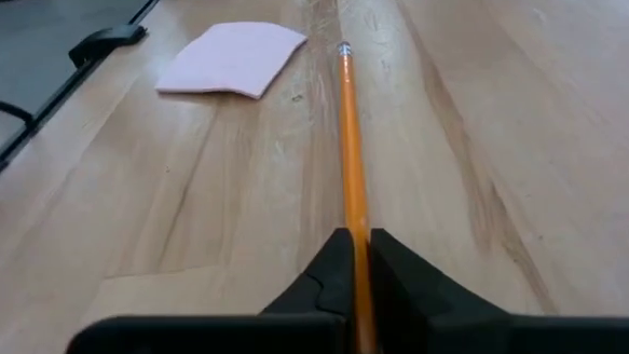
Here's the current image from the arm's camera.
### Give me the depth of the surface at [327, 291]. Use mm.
65

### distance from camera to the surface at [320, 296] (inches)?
2.5

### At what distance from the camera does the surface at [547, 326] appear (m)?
0.034

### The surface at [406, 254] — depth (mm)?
84

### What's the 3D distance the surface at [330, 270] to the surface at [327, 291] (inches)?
0.4

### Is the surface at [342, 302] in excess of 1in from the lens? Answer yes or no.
Yes

